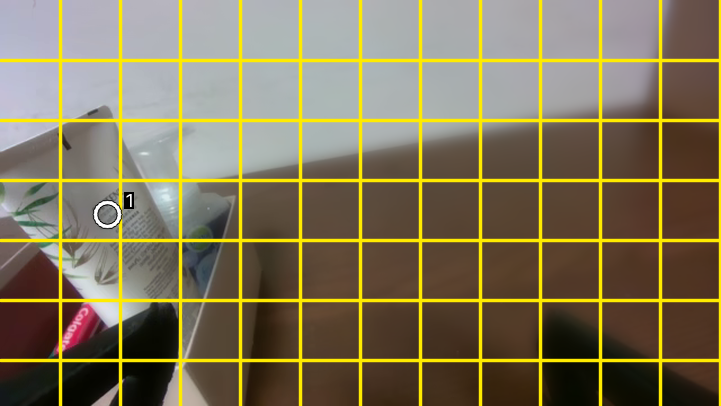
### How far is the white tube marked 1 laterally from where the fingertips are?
12.9 cm left

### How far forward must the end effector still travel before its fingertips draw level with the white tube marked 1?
9.4 cm

